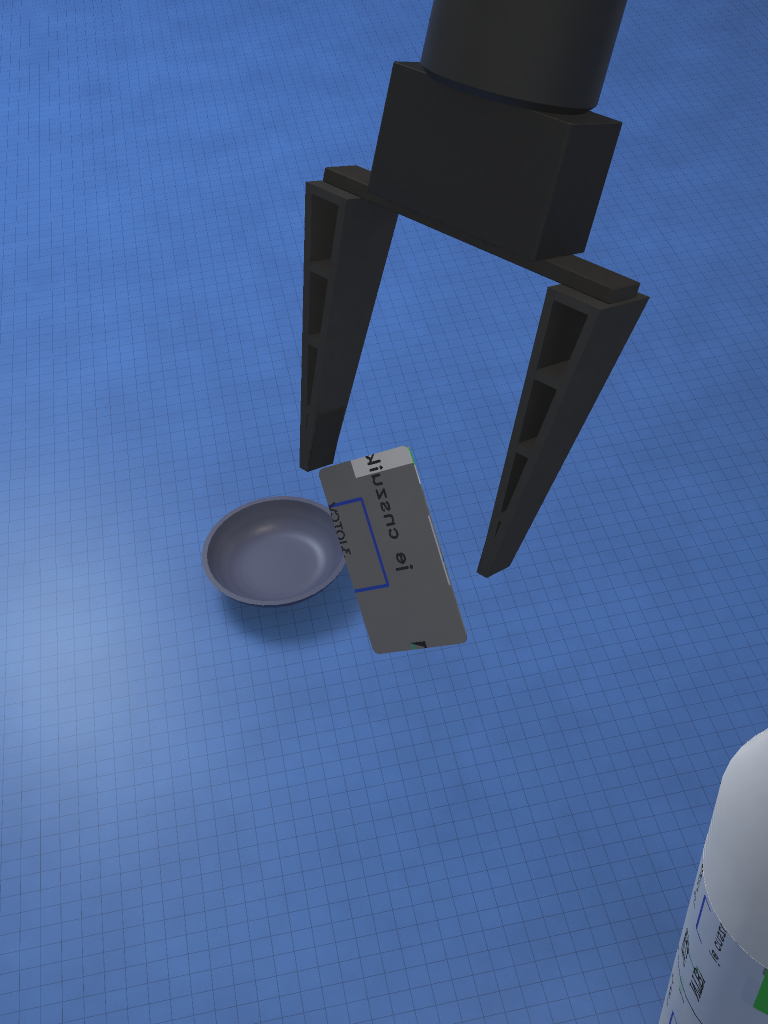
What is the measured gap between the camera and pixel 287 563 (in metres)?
0.707

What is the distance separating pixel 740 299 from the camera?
0.865 m

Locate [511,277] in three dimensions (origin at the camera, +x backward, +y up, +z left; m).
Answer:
(-0.899, 0.173, -0.094)

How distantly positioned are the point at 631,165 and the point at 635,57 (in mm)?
194

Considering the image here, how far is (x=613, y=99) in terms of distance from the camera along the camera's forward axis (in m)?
1.079

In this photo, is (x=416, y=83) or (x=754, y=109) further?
(x=754, y=109)

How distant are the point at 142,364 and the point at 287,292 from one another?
12.4cm

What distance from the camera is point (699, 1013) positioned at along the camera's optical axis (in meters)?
0.435

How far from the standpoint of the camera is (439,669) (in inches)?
25.69

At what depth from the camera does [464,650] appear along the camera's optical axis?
660mm

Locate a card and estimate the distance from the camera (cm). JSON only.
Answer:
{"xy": [392, 552], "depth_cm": 52.2}

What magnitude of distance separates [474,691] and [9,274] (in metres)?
0.527

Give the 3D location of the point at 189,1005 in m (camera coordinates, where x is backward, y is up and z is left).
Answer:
(-0.533, -0.215, 0.085)

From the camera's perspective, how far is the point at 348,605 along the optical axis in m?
0.687

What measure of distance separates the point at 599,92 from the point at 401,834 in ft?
1.139

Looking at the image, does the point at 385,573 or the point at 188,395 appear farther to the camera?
the point at 188,395

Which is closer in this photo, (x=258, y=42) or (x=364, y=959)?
(x=364, y=959)

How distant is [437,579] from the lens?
0.509 meters
